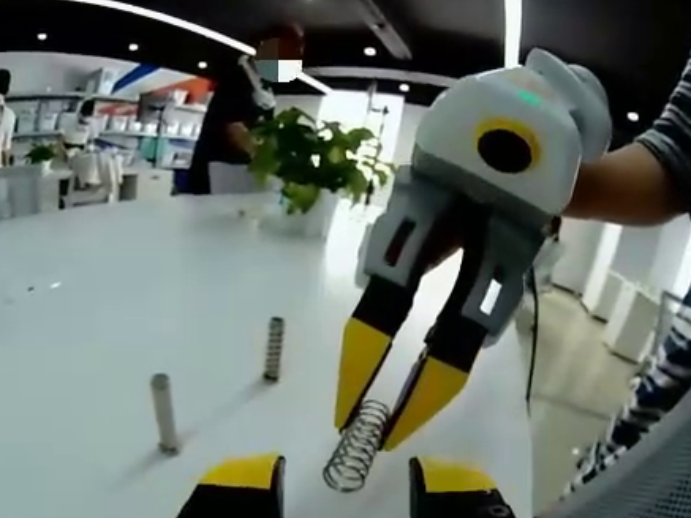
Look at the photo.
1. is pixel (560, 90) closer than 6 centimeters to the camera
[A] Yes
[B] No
[B]
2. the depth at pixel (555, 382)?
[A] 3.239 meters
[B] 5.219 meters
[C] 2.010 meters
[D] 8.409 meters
[C]
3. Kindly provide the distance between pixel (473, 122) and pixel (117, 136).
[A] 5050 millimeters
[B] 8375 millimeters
[A]
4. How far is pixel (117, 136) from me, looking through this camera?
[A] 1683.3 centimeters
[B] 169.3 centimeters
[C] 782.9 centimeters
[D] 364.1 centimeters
[D]
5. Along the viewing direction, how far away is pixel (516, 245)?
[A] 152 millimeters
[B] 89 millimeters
[A]
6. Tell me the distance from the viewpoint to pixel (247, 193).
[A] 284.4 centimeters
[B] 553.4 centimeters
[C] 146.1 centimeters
[C]
